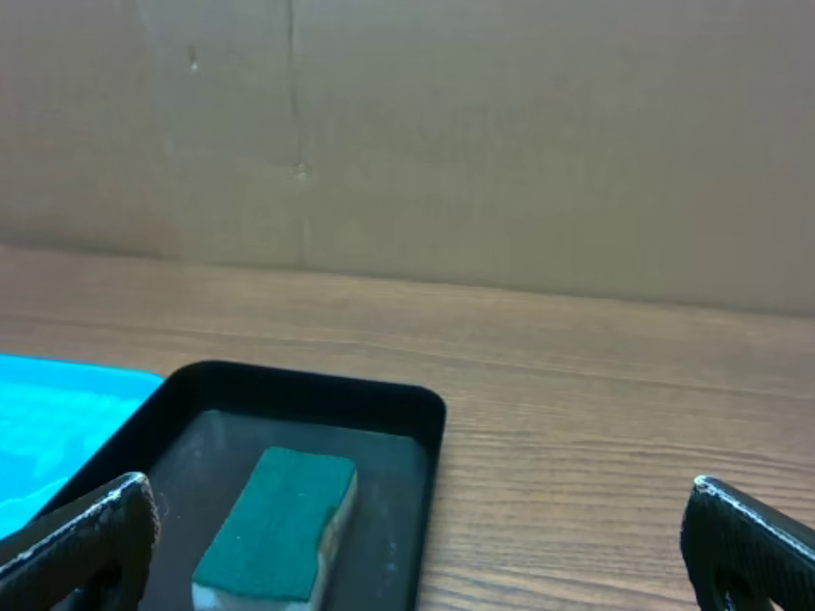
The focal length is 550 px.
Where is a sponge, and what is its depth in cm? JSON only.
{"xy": [269, 560], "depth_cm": 25.6}
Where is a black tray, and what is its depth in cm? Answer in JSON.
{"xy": [226, 409], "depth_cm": 39.4}
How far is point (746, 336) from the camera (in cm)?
56.1
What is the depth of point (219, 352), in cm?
48.0
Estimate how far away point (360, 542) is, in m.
0.306
